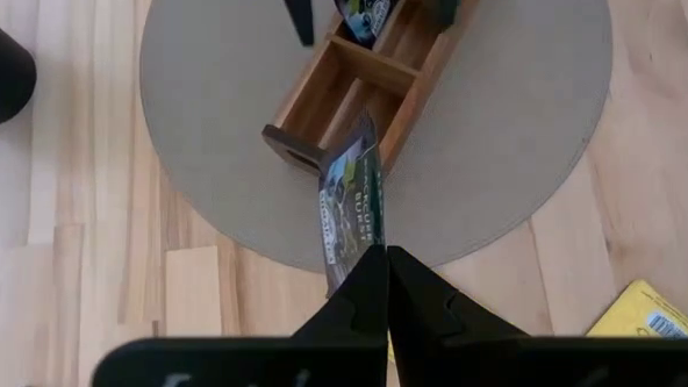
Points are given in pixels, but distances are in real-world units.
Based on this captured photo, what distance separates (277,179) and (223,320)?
11.1 centimetres

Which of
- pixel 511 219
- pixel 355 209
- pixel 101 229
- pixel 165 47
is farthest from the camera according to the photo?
pixel 165 47

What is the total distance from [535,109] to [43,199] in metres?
0.40

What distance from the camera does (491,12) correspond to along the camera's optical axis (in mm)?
295

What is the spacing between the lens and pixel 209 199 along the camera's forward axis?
0.29 metres

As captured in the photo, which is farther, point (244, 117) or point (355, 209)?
point (244, 117)

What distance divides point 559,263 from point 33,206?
1.350 feet

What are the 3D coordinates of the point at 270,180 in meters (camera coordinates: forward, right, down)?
(0.291, -0.057, -0.010)

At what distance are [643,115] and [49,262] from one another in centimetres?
46.7

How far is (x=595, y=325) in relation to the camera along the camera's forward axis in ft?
0.79

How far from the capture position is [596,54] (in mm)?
278

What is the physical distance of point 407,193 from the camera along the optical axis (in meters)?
0.28

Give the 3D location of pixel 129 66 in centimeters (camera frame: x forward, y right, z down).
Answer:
(32.8, -18.5, -10.9)

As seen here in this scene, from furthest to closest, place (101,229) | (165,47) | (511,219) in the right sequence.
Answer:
(165,47) → (101,229) → (511,219)

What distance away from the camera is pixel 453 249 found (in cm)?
26.3

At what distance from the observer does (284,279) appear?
27.5cm

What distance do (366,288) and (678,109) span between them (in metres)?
0.31

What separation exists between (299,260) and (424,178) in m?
0.11

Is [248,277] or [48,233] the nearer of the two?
[248,277]

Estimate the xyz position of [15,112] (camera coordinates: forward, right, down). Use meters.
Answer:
(0.330, -0.284, -0.070)

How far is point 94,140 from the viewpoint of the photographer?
0.32 metres

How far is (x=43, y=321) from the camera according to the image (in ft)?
0.96

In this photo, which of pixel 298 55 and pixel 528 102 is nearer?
pixel 528 102
